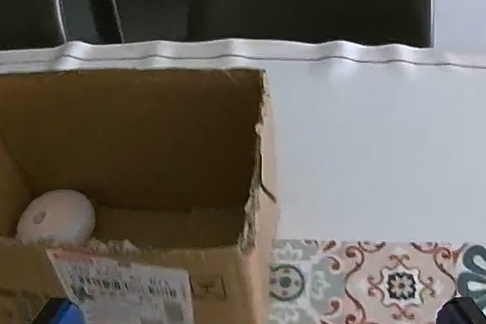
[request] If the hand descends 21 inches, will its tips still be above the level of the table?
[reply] No.
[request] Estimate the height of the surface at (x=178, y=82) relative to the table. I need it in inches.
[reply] It's 5.7 inches up.
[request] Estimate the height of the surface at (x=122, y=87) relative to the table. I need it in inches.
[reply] Its height is 5.5 inches.
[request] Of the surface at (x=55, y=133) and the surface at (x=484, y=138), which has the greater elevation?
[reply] It's the surface at (x=55, y=133).
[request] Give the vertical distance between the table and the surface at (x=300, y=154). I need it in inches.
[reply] It's 0.0 inches up.
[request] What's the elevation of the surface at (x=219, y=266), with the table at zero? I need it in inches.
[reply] It's 5.7 inches up.
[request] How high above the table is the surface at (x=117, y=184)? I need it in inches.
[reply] Its height is 1.6 inches.
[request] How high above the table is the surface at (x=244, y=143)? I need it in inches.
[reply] Its height is 3.5 inches.
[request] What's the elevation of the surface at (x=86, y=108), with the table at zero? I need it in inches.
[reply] It's 4.8 inches up.
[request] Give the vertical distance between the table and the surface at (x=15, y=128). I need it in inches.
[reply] It's 4.0 inches up.
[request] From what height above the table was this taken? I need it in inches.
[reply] It's 13.6 inches up.
